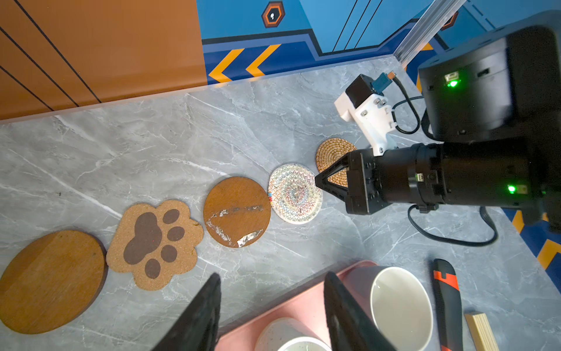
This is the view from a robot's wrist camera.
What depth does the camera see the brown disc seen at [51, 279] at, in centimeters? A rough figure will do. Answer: 25 cm
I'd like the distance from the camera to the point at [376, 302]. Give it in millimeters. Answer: 315 mm
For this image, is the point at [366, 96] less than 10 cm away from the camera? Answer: no
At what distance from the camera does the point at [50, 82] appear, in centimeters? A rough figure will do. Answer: 31 cm
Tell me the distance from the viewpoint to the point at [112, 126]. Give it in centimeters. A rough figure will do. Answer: 34 cm
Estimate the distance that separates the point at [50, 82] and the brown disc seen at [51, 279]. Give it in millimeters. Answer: 279 mm
